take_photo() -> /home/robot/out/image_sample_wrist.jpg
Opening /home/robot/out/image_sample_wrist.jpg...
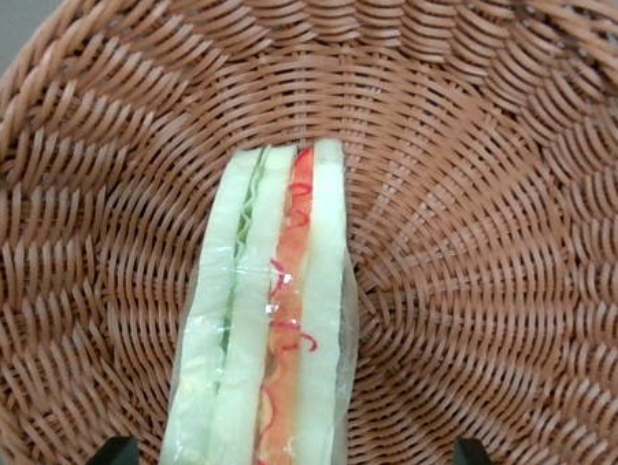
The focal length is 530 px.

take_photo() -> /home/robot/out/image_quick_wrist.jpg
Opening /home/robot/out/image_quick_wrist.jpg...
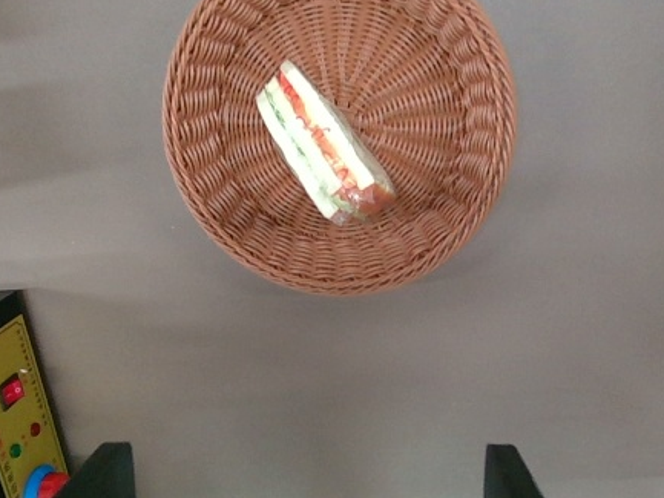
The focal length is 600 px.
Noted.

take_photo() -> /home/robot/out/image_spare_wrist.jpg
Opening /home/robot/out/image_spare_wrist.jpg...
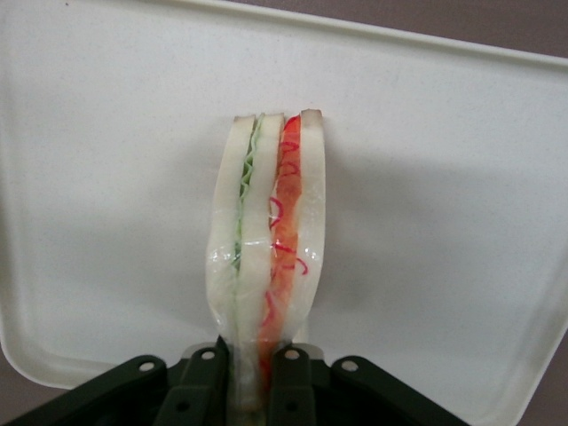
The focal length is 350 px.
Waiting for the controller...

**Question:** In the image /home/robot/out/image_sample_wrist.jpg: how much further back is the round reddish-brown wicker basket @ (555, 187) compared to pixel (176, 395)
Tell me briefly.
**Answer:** Something like 66mm.

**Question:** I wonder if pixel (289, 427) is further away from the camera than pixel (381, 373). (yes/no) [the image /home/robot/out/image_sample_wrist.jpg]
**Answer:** No.

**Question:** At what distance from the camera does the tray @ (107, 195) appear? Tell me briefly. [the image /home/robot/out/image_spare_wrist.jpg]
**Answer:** I'd say 214mm.

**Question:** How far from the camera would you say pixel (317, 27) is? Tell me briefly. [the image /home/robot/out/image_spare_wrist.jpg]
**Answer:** The camera is 179mm from pixel (317, 27).

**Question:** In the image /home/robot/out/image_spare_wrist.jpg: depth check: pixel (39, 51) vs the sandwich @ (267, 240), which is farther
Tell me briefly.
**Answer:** Looks like pixel (39, 51).

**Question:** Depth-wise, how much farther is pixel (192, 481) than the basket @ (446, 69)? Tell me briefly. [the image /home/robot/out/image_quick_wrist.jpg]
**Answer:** Pixel (192, 481) is farther by 168mm.

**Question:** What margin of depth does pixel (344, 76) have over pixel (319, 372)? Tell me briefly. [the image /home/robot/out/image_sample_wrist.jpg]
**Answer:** 70mm.

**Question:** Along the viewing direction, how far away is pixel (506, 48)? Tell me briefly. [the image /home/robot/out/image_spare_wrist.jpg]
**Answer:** Looks like 179mm.

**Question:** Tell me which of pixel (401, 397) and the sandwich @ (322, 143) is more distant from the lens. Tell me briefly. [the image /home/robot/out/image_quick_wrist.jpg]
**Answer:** Probably pixel (401, 397).

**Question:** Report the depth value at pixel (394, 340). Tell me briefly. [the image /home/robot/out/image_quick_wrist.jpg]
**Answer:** Pixel (394, 340) sits about 608mm away.

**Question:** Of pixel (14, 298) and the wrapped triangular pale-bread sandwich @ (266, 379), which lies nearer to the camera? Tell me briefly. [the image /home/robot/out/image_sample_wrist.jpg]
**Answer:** The wrapped triangular pale-bread sandwich @ (266, 379) is in front.

